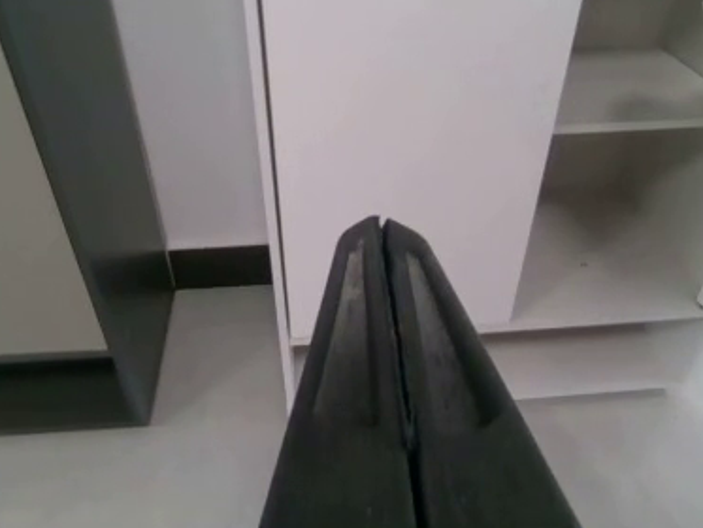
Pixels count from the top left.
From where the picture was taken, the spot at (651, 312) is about 68 centimetres away.
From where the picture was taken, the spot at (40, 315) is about 60 centimetres away.
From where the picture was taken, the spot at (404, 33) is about 48 centimetres away.
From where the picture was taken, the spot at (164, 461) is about 70 centimetres away.
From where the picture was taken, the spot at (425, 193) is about 57 centimetres away.
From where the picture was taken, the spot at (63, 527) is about 64 centimetres away.
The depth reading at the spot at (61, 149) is 52 centimetres.
